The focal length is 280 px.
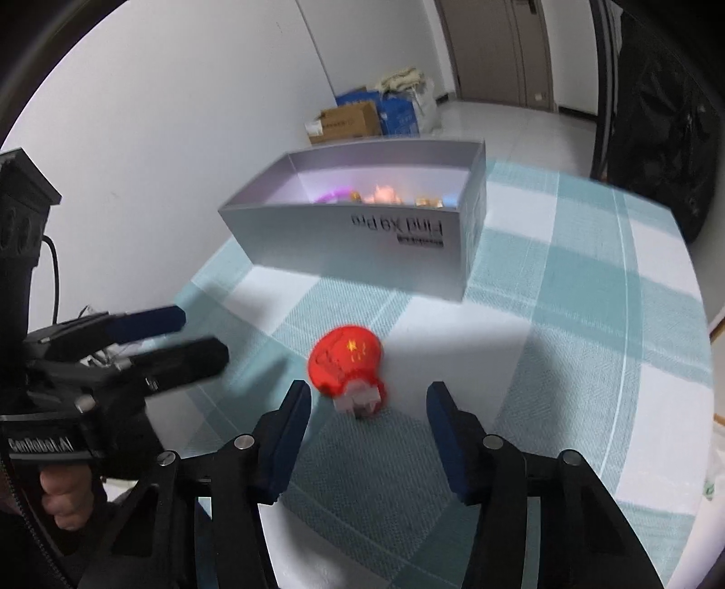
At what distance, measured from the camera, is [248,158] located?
2.795 ft

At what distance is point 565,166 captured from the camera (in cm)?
90.8

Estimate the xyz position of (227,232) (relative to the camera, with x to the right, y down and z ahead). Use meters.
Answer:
(-0.525, -0.307, 0.912)

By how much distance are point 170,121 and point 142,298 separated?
59.7 centimetres

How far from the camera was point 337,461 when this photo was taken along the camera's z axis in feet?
0.38

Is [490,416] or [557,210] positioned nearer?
[490,416]

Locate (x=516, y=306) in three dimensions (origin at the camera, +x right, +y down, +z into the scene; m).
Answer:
(0.083, -0.005, 0.141)

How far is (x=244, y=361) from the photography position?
0.551ft

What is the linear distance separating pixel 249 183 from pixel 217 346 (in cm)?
16.2

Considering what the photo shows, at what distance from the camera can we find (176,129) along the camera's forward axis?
583 mm

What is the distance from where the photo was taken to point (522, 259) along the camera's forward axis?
0.16m

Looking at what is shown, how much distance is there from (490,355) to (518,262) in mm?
71

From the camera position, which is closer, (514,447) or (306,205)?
(514,447)

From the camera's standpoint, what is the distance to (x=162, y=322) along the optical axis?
0.473ft

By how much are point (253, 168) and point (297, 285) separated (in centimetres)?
95.3

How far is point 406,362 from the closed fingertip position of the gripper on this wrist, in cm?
2.5

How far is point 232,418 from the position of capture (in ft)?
0.47

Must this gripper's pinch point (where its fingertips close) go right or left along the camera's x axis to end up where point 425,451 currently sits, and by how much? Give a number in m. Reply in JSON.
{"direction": "right", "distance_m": 0.023}

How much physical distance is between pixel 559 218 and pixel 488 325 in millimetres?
124

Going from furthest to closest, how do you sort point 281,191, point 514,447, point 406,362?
1. point 281,191
2. point 406,362
3. point 514,447

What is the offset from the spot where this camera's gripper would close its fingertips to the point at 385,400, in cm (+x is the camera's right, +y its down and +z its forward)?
(0.7, 0.4, -0.1)

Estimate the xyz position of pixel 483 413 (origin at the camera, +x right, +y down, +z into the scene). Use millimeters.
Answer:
(52, 45, 114)

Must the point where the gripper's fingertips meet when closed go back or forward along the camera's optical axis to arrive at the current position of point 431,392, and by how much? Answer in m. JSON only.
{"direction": "back", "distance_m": 0.024}

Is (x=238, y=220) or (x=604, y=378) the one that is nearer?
(x=604, y=378)

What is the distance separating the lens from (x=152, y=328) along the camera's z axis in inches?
5.43

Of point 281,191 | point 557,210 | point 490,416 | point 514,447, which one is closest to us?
point 514,447

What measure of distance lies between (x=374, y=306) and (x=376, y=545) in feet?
0.43
